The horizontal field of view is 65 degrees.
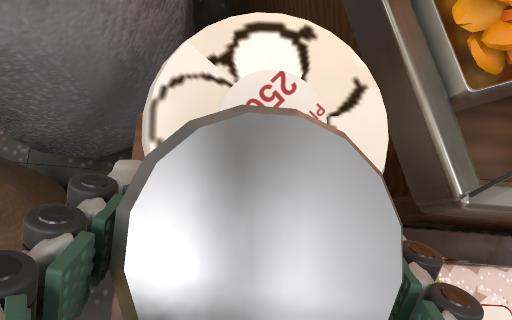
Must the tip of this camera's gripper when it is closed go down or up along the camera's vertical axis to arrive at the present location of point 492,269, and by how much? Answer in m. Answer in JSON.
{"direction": "down", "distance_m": 0.080}

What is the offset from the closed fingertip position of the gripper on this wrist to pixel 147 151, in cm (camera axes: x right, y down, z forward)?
(-6.9, -3.1, 11.0)

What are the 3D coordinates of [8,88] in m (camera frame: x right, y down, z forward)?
(-0.329, -0.095, 0.532)

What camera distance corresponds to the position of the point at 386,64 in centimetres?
39.8

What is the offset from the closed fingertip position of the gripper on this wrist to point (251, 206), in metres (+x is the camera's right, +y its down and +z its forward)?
(-0.001, -0.013, -0.044)

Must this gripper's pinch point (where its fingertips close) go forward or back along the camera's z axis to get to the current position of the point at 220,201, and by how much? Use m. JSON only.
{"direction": "back", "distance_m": 0.044}

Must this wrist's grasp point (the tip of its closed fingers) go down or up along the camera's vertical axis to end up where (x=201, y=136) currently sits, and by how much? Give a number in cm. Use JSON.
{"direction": "up", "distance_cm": 3.1}

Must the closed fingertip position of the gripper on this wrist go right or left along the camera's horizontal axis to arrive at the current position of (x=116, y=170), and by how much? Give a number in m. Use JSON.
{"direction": "left", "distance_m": 0.049}

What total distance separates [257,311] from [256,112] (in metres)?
0.053

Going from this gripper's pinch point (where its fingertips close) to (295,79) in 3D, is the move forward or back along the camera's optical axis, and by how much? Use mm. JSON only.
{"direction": "forward", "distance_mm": 116}

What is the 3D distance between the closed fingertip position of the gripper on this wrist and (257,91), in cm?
13.1

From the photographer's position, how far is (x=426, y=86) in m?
0.361

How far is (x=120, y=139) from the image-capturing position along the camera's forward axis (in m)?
0.878

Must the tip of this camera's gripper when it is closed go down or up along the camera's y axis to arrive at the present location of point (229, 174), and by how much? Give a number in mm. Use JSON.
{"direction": "up", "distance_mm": 21}

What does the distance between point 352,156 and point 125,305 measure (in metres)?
0.072

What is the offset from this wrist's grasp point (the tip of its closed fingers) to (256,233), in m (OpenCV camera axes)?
(0.001, -0.006, -0.045)

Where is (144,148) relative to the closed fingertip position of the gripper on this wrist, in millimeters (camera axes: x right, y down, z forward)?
(-72, -33, 115)

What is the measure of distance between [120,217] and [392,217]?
2.88 inches

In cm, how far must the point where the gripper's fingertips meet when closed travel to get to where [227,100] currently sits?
12.6

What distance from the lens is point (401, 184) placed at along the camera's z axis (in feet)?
1.583
